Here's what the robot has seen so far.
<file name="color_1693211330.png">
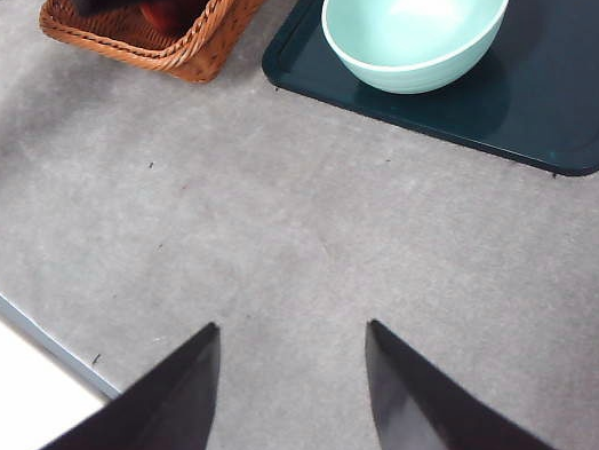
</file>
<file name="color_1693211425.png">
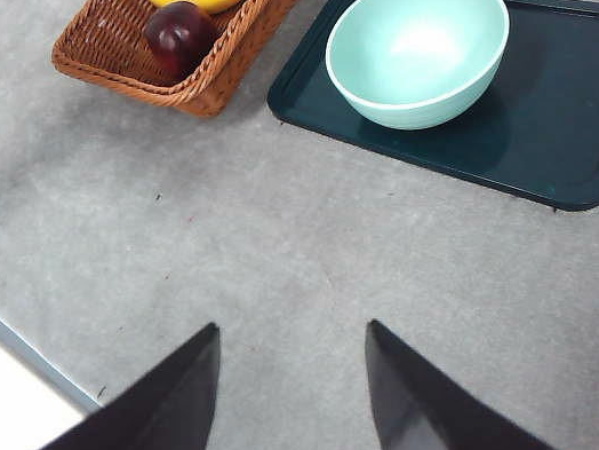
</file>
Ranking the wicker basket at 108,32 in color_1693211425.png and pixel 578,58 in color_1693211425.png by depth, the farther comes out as the wicker basket at 108,32 in color_1693211425.png.
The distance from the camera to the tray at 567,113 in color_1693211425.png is 34.7 centimeters.
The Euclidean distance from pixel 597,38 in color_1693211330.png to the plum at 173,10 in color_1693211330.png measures 31.5 centimeters.
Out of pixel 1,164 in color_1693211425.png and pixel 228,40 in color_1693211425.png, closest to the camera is pixel 228,40 in color_1693211425.png.
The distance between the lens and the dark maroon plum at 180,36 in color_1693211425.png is 43.3 centimeters.
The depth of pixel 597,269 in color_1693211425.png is 30.3 centimeters.
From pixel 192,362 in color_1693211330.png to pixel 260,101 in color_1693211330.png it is 34.4 centimeters.
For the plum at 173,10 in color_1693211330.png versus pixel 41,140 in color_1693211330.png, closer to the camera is the plum at 173,10 in color_1693211330.png.
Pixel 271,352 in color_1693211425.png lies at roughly 34.3 centimeters from the camera.
